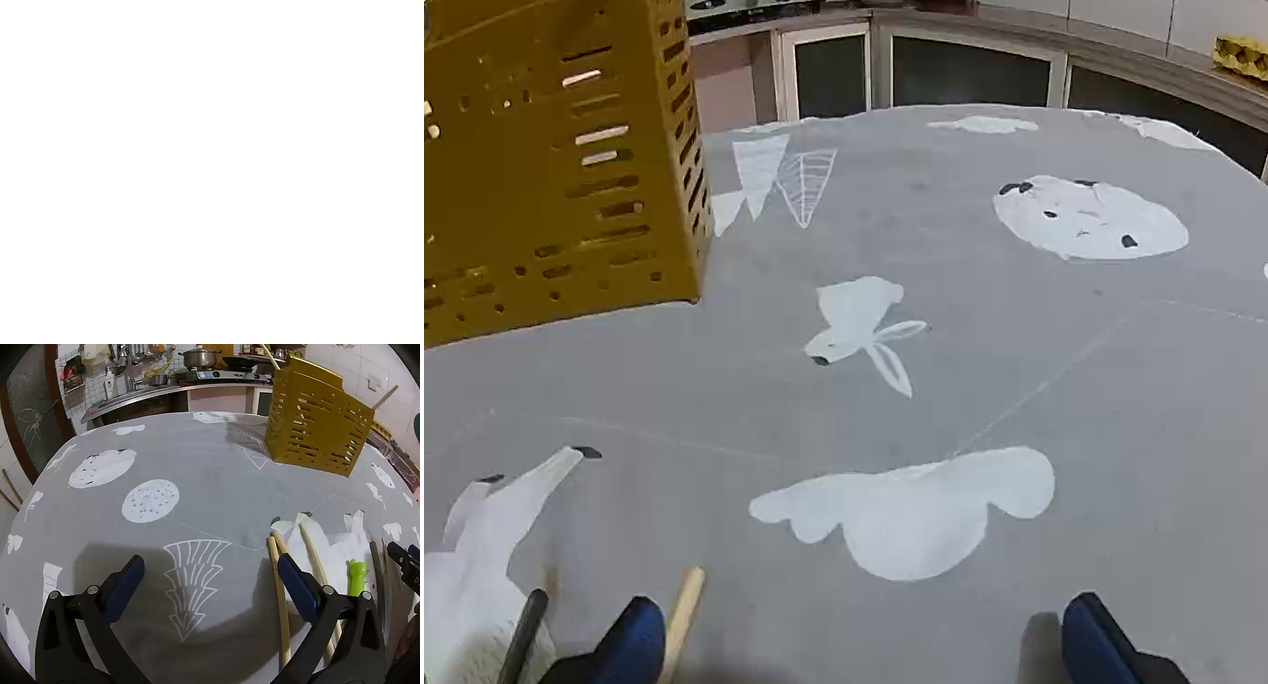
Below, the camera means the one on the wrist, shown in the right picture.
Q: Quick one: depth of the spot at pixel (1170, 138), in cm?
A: The camera is 40.0 cm from the spot at pixel (1170, 138).
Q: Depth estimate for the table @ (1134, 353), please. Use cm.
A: About 18.6 cm.
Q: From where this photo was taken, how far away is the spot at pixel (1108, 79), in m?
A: 1.023 m, roughly.
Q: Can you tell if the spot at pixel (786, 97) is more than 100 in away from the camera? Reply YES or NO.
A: NO.
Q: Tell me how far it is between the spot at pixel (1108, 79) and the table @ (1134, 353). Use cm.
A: ~111.0 cm
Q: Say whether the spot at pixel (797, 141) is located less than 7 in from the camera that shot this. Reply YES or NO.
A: NO.
